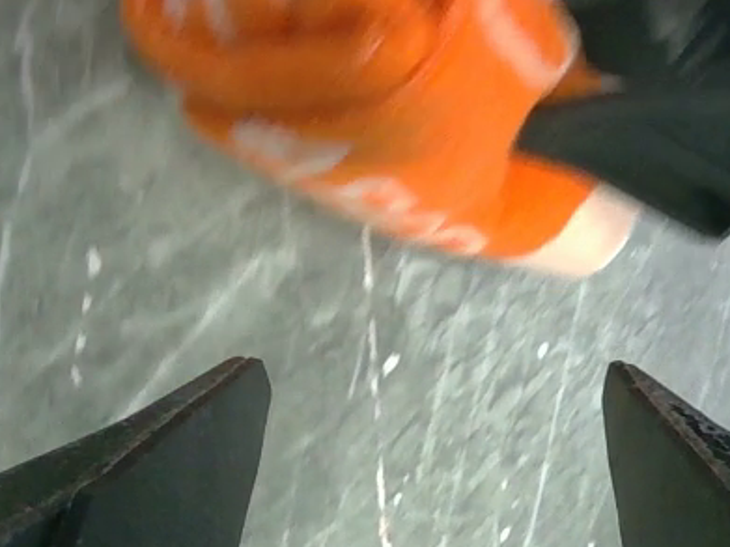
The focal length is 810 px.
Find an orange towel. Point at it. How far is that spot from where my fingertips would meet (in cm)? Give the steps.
Where the fingertips would meet: pixel (431, 374), depth: about 14.9 cm
Orange towel: pixel (342, 12), depth: about 16.3 cm
Forward = object depth - fingertip depth = 16.3 - 14.9 = 1.4 cm
Right of the fingertips: about -1.9 cm
Down from the fingertips: about -7.2 cm
Total distance = sqrt(forward^2 + right^2 + down^2) = sqrt(1.4^2 + (-1.9)^2 + (-7.2)^2) = 7.6 cm
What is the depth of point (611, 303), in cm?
45.4
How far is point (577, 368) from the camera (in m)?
0.435
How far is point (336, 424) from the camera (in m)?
0.295
